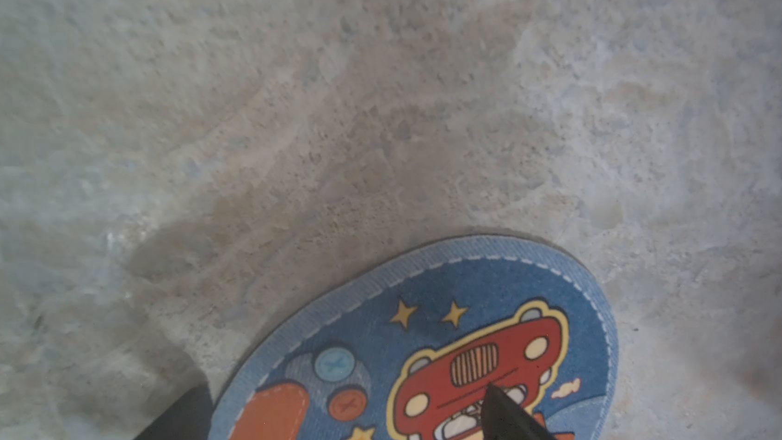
Question: The gripper should point straight at the blue cartoon coaster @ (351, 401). How far must it move in each in-plane direction? (in centimetres) Number only. Positive means left and down.
Answer: (+0.0, +1.1)

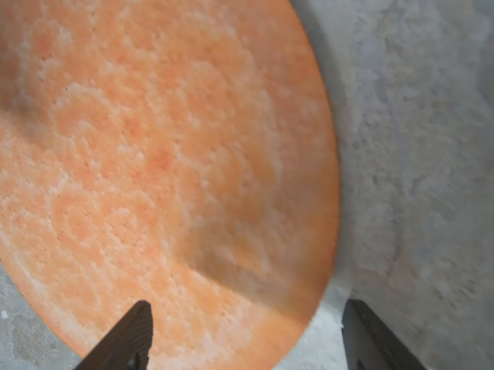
Question: The gripper should point straight at the orange coaster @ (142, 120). How far must it move in each in-plane direction? (in centimetres) Number only. Use signs: + is left and down.
Answer: (+4.1, -5.2)

